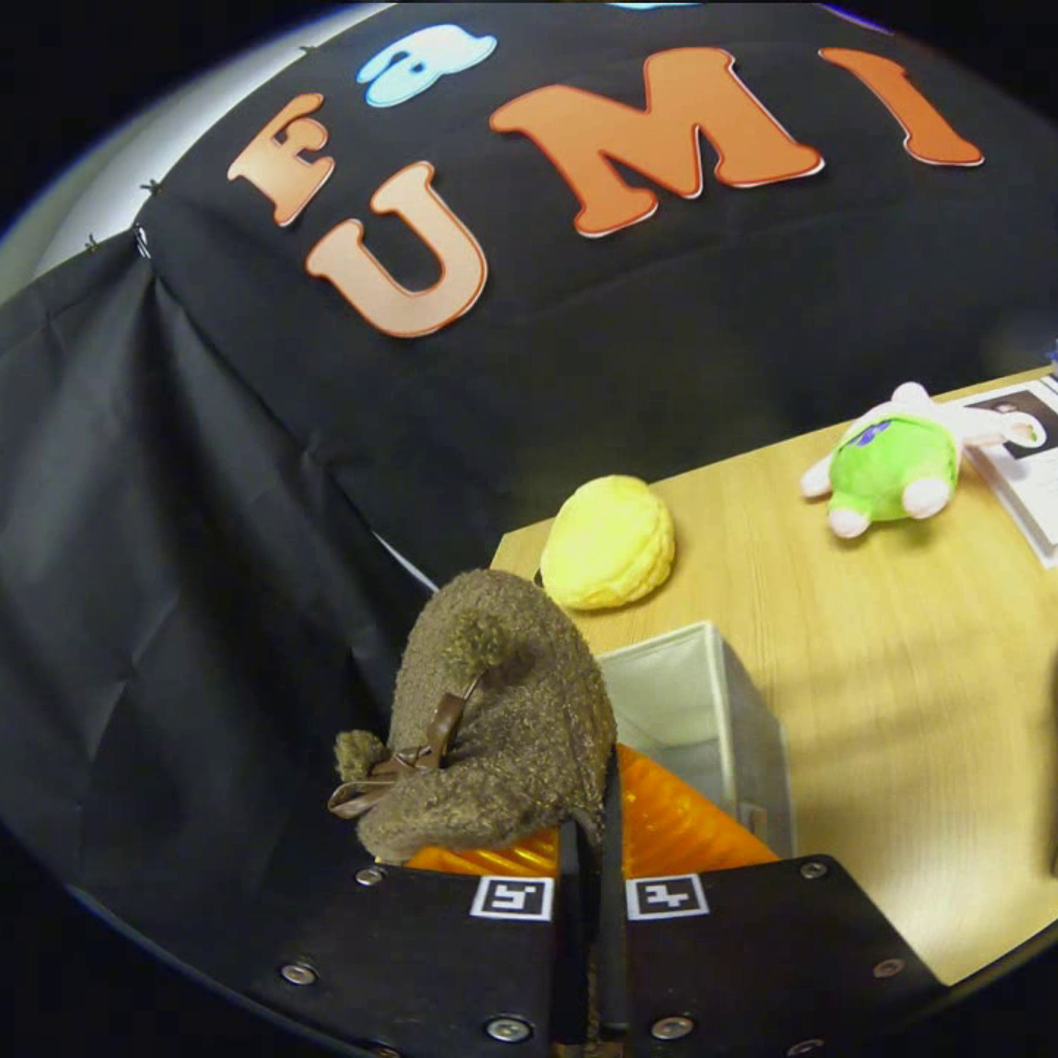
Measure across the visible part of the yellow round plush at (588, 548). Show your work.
Real span ≈ 14.9 cm
Edges: (540, 560), (674, 527)
Span in the image = √((674 - 540)² + (560 - 527)²) = 138 px
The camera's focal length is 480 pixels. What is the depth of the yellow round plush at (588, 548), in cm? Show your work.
Distance from the camera = focal length × real span / span in the image = 480 × 14.9 / 138 = 51.8 cm
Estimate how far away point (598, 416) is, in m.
0.745
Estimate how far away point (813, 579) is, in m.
0.435
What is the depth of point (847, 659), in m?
0.358
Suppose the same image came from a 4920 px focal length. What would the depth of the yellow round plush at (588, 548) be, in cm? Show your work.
Distance from the camera = focal length × real span / span in the image = 4920 × 14.9 / 138 = 531.2 cm
